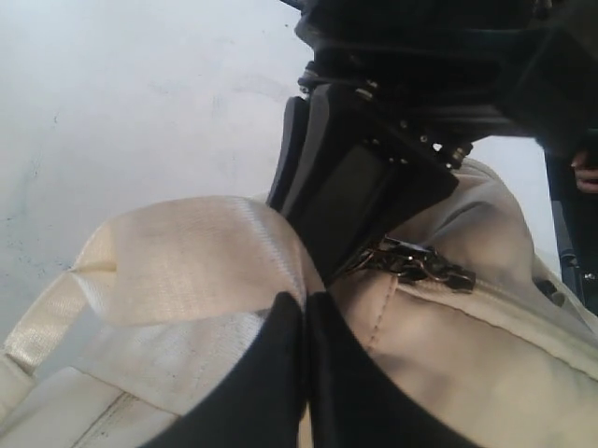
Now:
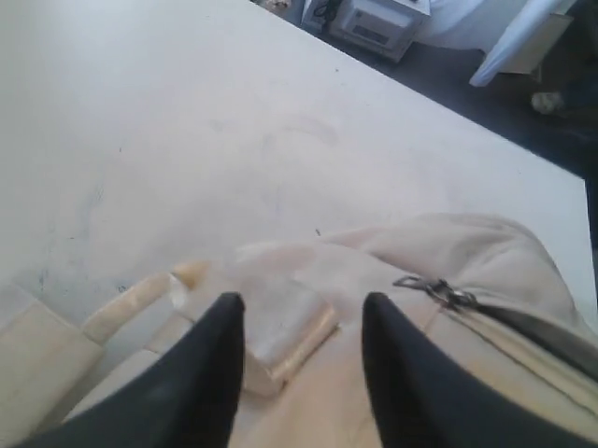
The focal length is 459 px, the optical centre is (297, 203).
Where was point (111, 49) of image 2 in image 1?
[36, 13]
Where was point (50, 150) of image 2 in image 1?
out of view
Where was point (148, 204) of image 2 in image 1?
[91, 178]
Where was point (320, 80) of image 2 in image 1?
[269, 37]
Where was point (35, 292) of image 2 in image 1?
out of view
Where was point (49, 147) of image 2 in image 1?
out of view
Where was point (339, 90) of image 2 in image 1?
[290, 46]
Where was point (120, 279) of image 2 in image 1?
[66, 259]
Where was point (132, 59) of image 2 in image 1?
[60, 22]
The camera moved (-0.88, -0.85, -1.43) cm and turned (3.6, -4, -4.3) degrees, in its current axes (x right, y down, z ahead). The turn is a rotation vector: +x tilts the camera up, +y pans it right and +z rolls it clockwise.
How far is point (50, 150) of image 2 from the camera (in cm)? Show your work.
Same point in image 1: out of view, so can't triangulate
Estimated depth ≈ 38.3 cm
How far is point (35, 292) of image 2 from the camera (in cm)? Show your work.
Same point in image 1: out of view, so can't triangulate
Estimated depth ≈ 31.9 cm
